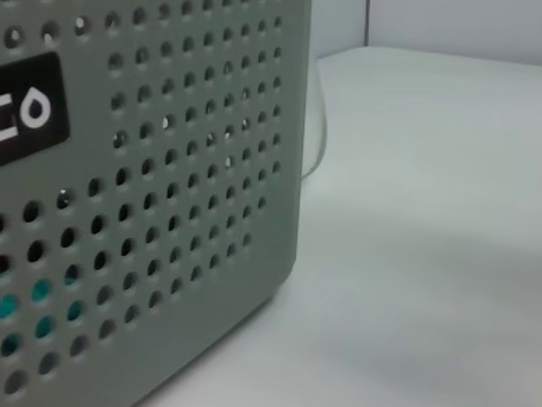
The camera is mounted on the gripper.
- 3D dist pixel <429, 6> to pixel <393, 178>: 38.5 centimeters
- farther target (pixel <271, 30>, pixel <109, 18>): Pixel <271, 30>
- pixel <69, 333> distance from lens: 22.2 centimeters
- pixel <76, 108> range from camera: 20.8 centimeters
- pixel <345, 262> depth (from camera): 37.1 centimeters
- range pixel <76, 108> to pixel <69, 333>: 5.9 centimeters
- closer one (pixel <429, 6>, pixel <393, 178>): Pixel <393, 178>
